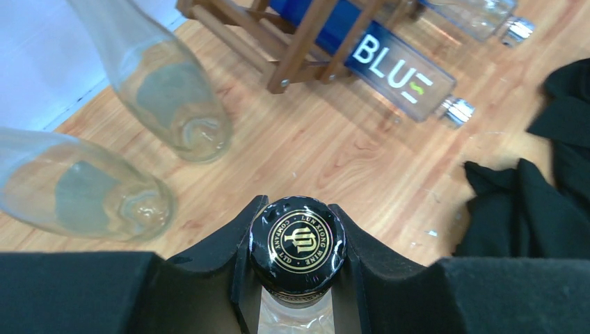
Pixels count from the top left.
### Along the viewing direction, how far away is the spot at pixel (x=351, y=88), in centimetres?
43.8 cm or so.

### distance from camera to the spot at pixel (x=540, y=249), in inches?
That's 13.0 in.

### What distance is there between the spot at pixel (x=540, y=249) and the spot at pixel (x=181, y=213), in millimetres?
Around 423 mm.

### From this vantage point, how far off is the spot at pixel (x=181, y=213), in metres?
Estimated at 0.381 m.

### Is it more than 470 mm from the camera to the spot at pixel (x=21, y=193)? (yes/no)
No.

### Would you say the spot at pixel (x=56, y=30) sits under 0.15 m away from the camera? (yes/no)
No.

